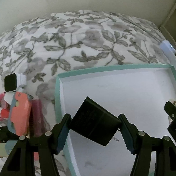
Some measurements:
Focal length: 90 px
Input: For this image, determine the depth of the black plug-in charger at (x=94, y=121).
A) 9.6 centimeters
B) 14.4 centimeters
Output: A
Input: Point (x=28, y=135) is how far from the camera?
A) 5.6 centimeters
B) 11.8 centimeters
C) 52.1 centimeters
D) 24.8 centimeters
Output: B
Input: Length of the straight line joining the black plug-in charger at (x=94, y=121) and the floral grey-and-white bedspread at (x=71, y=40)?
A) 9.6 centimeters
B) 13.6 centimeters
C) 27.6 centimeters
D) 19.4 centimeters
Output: D
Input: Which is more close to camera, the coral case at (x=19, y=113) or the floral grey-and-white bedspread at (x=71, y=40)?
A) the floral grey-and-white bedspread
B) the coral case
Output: B
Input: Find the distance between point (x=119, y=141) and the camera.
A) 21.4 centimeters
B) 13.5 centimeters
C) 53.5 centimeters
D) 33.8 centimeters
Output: B
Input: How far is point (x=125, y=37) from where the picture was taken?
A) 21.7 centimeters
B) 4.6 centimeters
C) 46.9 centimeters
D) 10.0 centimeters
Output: A
